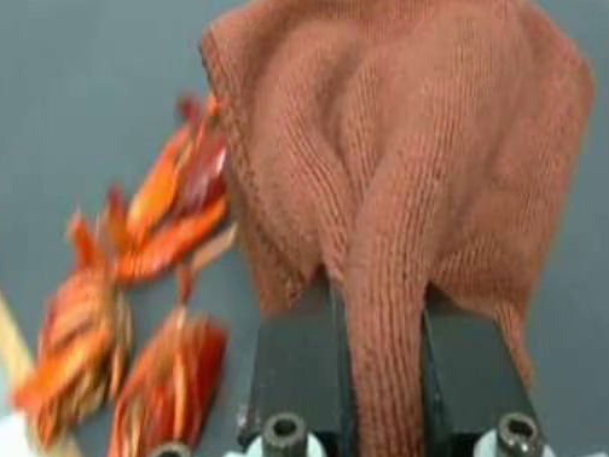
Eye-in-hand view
<question>how far is the point at (86, 25) from the towel at (396, 209) in real life
Use centimeters. A rough figure will do.</question>
<answer>~37 cm</answer>
<question>how far is the point at (440, 204) from the point at (422, 432) in real life
Use centimeters. A rough figure will do.</question>
<answer>~4 cm</answer>
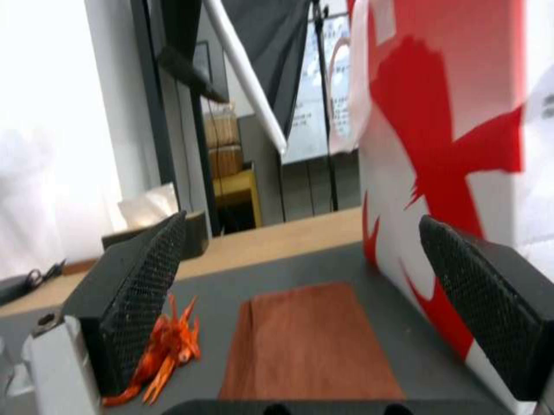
<question>how far is the point at (79, 202) from the point at (384, 270) in real life
Use centimeters. A rough figure will do.</question>
<answer>~96 cm</answer>
<question>how far is the point at (469, 146) from the towel at (312, 339) in real life
Use centimeters. A rough figure will do.</question>
<answer>~21 cm</answer>
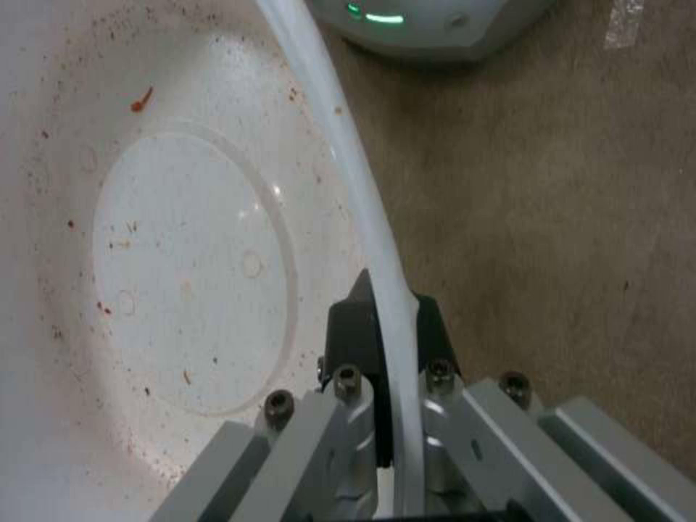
<question>how far is the point at (692, 42) from the point at (674, 102) in real life
Use centimeters. A rough figure will do.</question>
<answer>~7 cm</answer>
<question>how far is the point at (687, 319) from the point at (583, 57) in real life
Use centimeters. A rough figure will do.</question>
<answer>~36 cm</answer>
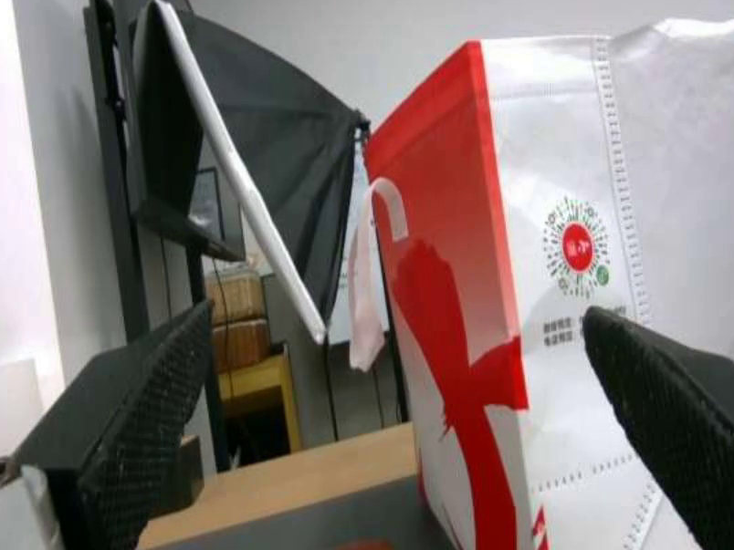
<question>how far is the bag at (669, 193) from the point at (138, 288) in real life
Use centimeters. A rough figure will do.</question>
<answer>~101 cm</answer>
<question>how far is the point at (91, 208) from the point at (334, 140) in real life
Use centimeters. A rough figure will do.</question>
<answer>~67 cm</answer>
